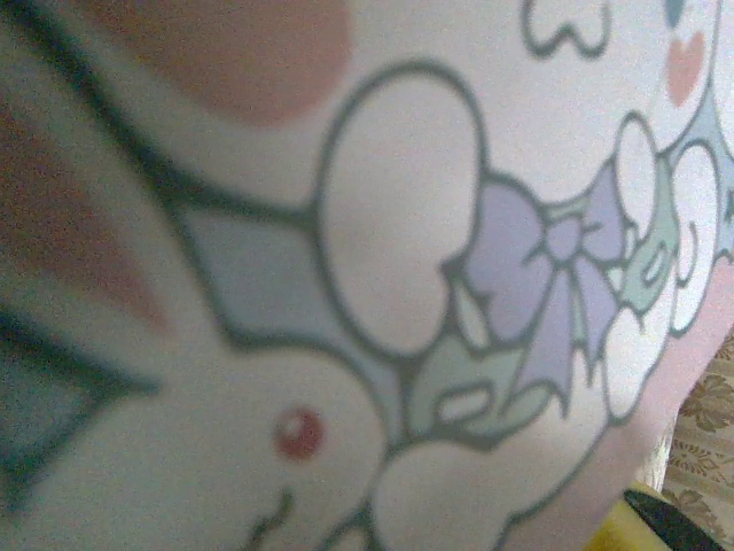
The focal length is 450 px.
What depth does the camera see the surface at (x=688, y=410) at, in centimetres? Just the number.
54.7

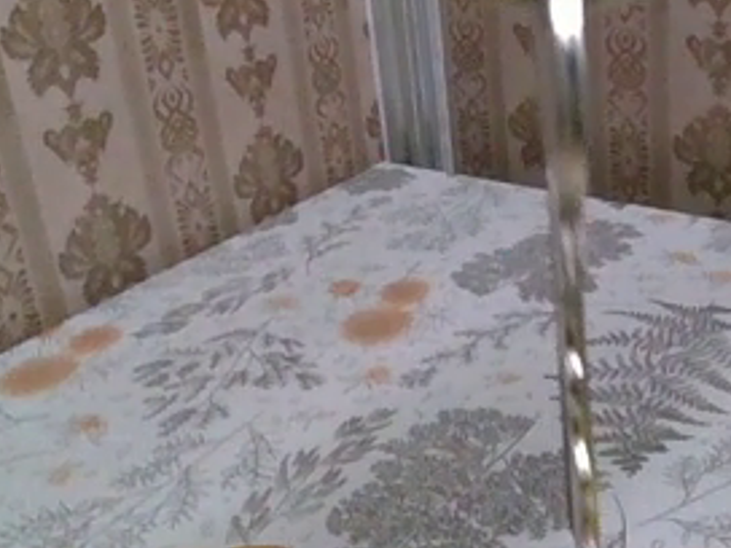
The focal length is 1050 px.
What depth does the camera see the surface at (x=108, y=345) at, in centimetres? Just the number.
60.9

